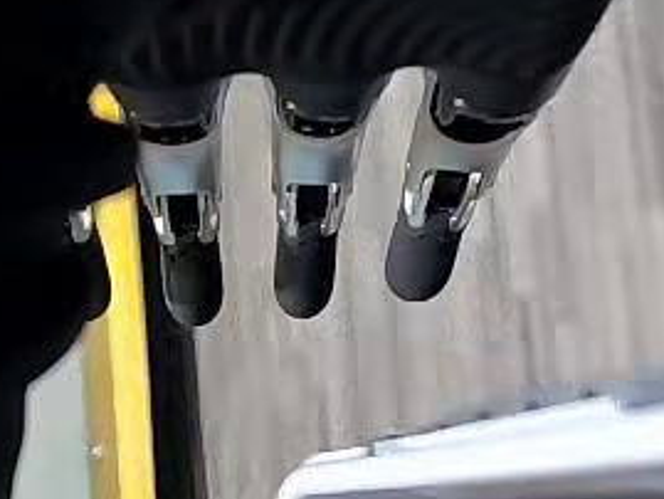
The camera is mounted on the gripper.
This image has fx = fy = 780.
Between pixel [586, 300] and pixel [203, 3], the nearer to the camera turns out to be pixel [203, 3].
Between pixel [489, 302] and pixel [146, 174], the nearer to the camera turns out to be pixel [146, 174].
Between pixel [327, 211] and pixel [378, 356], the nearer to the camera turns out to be pixel [327, 211].
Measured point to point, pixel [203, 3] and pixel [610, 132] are 767 millimetres apart.
